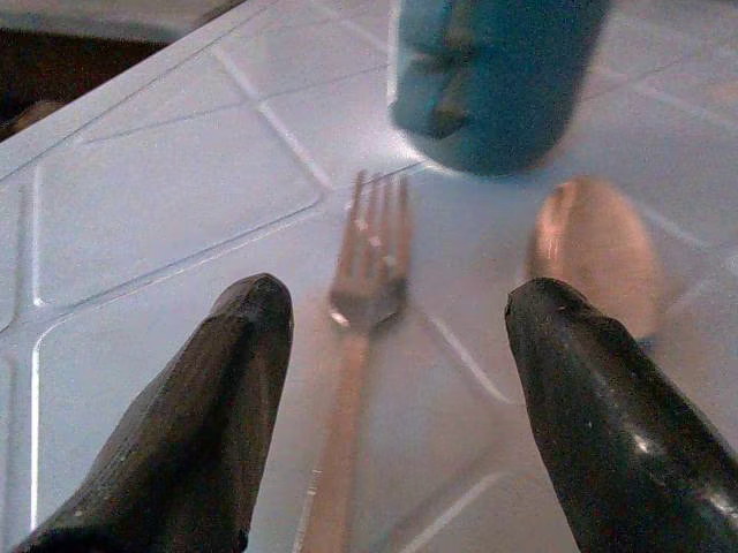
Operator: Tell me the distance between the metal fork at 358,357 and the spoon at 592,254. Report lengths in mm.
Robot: approximately 66 millimeters
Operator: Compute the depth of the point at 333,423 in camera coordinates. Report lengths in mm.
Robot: approximately 109 millimeters
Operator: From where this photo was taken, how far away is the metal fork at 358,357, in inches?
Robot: approximately 4.8 inches
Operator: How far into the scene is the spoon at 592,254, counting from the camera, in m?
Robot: approximately 0.120 meters
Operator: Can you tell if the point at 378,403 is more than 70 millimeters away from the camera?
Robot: yes
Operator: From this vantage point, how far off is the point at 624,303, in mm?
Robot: approximately 112 millimeters
